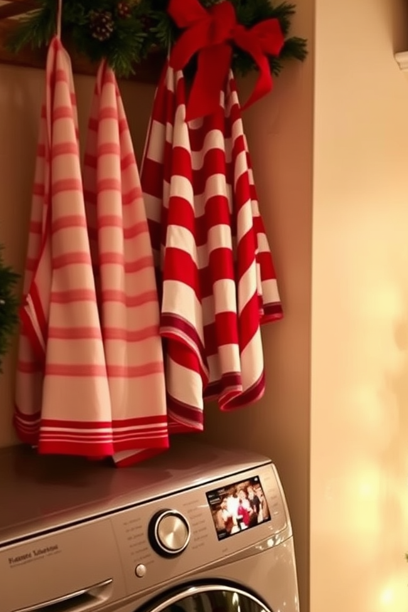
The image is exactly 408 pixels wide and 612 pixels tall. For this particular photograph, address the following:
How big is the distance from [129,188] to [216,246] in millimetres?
211

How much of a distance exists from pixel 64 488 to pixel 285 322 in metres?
0.63

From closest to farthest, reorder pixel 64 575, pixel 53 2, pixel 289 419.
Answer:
pixel 64 575
pixel 53 2
pixel 289 419

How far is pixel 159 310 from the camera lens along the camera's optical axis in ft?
5.69

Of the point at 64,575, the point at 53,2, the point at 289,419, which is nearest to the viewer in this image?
the point at 64,575

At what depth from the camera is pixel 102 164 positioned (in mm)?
1686

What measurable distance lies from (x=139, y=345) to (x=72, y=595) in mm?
513

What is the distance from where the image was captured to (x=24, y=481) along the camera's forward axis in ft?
5.27

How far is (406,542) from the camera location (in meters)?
2.19

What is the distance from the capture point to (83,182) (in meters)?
1.78

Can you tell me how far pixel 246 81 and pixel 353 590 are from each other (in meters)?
1.22

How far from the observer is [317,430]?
6.24 ft

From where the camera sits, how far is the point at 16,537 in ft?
4.36

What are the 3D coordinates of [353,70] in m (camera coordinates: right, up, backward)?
(0.33, 0.52, -1.93)

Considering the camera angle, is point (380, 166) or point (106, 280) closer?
point (106, 280)

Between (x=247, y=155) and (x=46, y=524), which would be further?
(x=247, y=155)

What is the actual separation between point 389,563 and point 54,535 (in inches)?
42.8

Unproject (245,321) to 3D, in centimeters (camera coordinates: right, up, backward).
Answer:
(9, -3, -181)

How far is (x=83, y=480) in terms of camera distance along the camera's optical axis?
1.62m

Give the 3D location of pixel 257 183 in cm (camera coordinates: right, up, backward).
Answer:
(12, 28, -198)

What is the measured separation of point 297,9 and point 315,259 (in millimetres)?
525

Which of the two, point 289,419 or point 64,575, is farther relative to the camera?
point 289,419

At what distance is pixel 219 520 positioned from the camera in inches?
63.1
